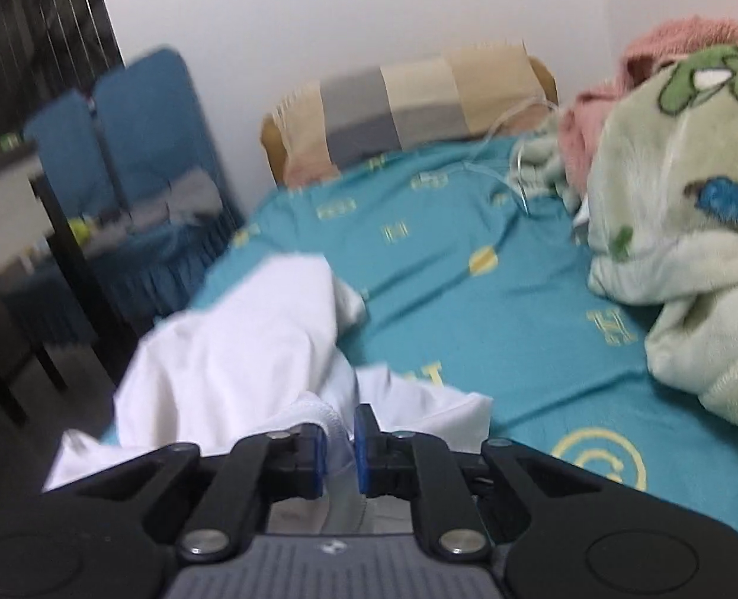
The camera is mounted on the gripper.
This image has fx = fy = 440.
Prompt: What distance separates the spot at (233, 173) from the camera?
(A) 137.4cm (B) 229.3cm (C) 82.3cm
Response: A

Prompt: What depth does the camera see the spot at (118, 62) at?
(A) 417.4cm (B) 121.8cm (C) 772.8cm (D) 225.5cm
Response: B

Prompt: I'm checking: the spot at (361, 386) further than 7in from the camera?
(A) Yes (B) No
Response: A

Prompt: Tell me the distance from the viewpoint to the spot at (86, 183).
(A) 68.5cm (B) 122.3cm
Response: B

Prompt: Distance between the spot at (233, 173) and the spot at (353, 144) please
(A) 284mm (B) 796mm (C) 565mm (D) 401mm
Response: C

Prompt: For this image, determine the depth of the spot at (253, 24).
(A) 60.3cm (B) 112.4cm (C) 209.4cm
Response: B

